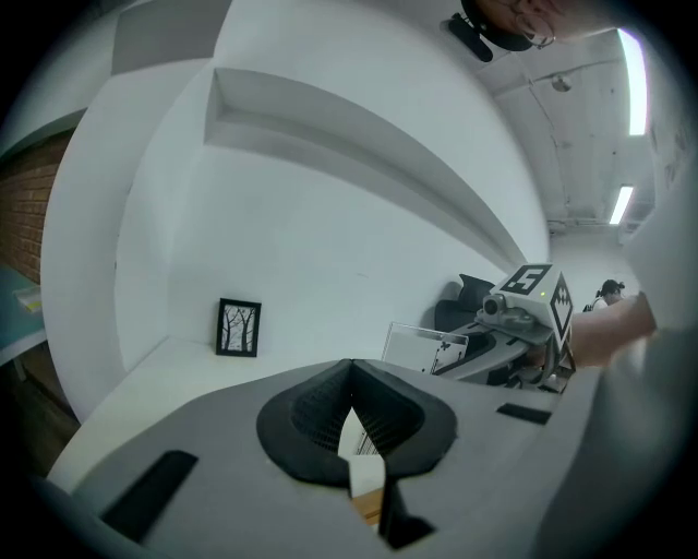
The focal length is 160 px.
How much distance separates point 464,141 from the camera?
498mm

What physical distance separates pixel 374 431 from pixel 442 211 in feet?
2.79

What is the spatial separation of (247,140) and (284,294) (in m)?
0.47

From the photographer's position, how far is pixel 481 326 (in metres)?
0.17

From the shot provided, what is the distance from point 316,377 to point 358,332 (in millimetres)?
505

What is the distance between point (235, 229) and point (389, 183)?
537mm

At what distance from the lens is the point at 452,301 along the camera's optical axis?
674 millimetres

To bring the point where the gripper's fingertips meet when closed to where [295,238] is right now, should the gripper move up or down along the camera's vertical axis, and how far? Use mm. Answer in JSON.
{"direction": "up", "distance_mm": 168}

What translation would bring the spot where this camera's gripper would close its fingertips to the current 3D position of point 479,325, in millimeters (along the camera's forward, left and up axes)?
(61, -153, -5)

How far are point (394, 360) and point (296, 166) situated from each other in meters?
0.53

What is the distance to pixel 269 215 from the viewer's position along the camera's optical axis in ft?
1.35

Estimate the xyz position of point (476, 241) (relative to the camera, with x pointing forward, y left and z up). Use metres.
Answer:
(0.848, -0.764, 0.227)

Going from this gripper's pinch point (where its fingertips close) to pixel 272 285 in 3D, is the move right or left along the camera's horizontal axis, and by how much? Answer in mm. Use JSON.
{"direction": "left", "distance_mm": 225}

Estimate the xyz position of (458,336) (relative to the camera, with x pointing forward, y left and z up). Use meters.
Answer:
(0.138, -0.105, -0.056)

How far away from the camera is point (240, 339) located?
380mm

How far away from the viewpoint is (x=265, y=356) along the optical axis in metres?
0.43

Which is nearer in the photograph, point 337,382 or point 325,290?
point 337,382

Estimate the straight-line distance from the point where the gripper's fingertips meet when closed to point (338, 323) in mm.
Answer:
432

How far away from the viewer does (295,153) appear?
411 mm

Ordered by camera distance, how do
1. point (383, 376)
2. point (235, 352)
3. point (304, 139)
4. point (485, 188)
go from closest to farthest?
point (383, 376), point (235, 352), point (304, 139), point (485, 188)

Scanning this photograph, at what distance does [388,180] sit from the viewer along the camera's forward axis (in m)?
0.55

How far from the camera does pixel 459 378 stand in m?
0.11

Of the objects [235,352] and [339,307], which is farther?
[339,307]

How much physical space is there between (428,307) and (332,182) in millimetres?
638

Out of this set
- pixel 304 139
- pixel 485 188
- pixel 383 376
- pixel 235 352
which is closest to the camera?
pixel 383 376

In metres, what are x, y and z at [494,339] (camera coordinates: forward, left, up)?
(0.133, -0.149, -0.062)

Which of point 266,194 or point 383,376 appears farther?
point 266,194
